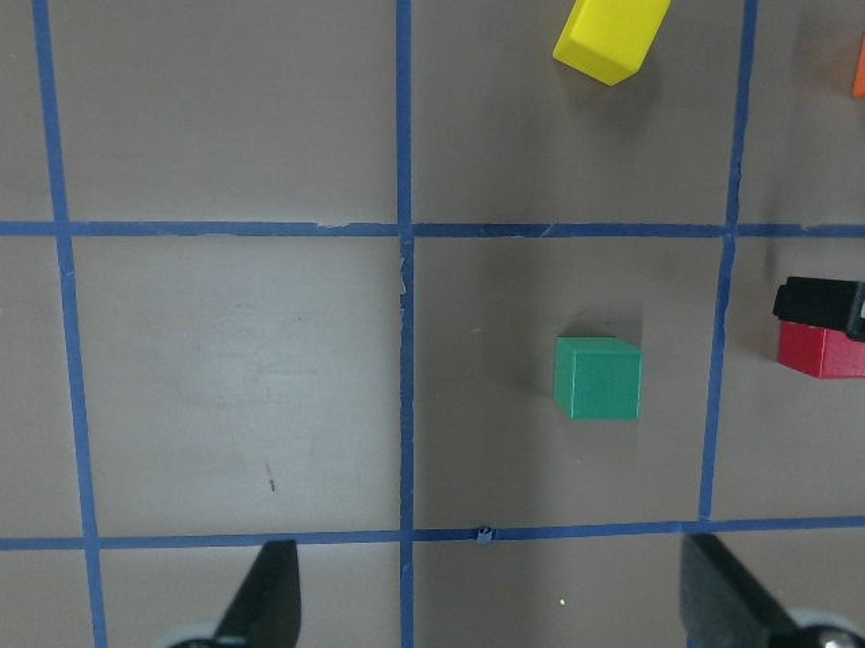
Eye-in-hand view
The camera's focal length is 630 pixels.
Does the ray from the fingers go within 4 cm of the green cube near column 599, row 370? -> Nope.
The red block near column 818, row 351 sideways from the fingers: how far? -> 25.2 cm right.
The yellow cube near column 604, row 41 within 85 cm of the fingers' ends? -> Yep.
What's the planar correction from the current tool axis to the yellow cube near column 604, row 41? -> 9.0 cm right and 20.7 cm up.
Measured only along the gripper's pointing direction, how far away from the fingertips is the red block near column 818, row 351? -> Around 28.1 cm.
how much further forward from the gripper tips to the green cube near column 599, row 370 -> Around 26.6 cm.
